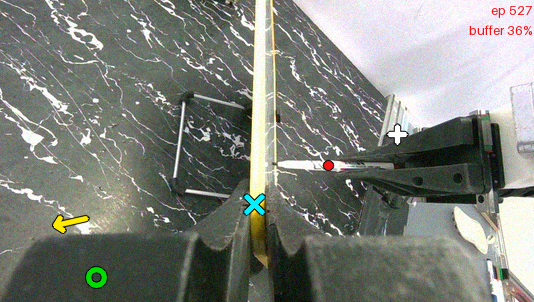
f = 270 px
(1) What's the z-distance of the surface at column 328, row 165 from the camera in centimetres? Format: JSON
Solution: {"estimate_cm": 28.0}
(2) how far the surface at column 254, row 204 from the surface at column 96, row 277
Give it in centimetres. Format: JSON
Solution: {"estimate_cm": 8.7}
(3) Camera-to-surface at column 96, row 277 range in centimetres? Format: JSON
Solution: {"estimate_cm": 3.0}
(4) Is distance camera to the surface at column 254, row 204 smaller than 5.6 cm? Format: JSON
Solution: {"estimate": false}
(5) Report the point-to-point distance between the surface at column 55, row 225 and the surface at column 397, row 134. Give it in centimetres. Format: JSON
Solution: {"estimate_cm": 75.6}
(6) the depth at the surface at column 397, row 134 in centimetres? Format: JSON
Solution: {"estimate_cm": 74.2}
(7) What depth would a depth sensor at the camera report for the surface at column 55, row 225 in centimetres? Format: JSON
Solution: {"estimate_cm": 26.5}
